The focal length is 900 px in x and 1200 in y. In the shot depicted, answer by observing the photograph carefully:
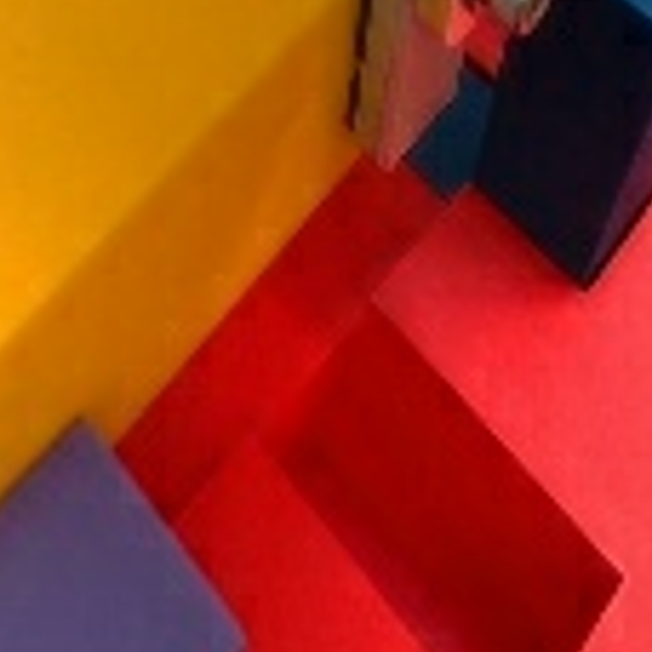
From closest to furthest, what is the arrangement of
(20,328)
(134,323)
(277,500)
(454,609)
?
(20,328)
(134,323)
(277,500)
(454,609)

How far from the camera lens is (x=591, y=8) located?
0.517 feet

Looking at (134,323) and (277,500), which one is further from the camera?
(277,500)

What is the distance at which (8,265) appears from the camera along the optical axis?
3.61 inches

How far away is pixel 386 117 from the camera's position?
125mm

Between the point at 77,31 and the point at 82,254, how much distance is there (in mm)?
24

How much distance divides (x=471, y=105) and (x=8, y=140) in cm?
15.0

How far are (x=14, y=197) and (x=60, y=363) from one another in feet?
0.051

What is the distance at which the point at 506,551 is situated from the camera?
195mm

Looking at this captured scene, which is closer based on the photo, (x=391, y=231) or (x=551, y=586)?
(x=551, y=586)

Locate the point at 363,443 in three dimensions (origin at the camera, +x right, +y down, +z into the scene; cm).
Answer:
(0.8, 2.0, 21.4)

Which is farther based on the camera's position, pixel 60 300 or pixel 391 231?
pixel 391 231

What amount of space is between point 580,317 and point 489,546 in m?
0.041

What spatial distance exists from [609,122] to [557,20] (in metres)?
0.017

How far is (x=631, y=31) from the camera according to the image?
0.154 m

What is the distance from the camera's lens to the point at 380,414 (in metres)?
0.204

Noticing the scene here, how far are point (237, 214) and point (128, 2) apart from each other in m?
0.026

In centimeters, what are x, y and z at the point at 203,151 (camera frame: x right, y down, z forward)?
(-1.4, -1.5, 10.3)

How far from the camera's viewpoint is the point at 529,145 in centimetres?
18.5

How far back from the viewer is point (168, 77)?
0.339 ft

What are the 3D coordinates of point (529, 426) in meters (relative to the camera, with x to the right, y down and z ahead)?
(0.039, 0.014, 0.181)

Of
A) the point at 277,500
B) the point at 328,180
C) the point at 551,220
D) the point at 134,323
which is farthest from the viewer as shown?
the point at 551,220

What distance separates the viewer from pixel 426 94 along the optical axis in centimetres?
13.0
